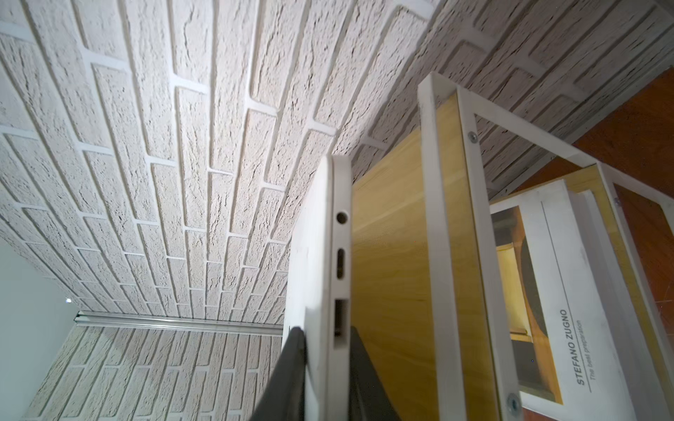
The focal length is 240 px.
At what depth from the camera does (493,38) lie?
29.0 centimetres

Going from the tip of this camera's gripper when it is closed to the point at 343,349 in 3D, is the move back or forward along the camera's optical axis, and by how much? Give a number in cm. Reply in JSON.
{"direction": "back", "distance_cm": 2.9}

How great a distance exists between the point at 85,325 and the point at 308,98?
3.815 feet

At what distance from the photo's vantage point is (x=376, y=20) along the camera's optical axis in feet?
0.885

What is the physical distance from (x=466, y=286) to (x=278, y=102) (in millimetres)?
305

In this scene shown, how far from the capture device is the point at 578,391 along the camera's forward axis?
17.0cm

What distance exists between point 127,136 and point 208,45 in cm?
19.4

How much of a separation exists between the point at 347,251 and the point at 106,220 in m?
0.613

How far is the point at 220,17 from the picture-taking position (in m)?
0.259

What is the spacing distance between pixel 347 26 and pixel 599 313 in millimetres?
330

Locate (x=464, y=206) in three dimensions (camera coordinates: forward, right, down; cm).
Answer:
(13.2, 7.8, 0.0)

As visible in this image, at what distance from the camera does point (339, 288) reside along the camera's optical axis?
69 mm

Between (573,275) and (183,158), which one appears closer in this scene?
(573,275)

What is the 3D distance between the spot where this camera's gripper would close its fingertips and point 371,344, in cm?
12.8

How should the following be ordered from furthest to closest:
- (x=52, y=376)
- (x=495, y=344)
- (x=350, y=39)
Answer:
1. (x=52, y=376)
2. (x=350, y=39)
3. (x=495, y=344)

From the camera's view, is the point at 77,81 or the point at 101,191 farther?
the point at 101,191

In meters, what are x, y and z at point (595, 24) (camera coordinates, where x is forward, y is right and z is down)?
(0.283, 0.325, -0.203)

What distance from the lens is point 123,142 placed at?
0.360 m

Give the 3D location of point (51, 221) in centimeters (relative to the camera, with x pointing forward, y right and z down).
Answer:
(47.8, -55.7, 2.8)

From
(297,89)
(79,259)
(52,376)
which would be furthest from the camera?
(52,376)

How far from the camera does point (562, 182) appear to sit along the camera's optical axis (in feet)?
0.656

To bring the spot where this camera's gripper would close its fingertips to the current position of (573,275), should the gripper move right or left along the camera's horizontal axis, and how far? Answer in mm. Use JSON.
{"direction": "right", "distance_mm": 191}

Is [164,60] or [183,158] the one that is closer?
[164,60]

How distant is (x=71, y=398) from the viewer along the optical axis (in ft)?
2.489

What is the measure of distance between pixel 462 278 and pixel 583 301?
13.2cm

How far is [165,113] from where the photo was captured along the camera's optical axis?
33.2 centimetres

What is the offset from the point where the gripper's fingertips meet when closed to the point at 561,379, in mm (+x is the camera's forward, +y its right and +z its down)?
(85, 180, 73)
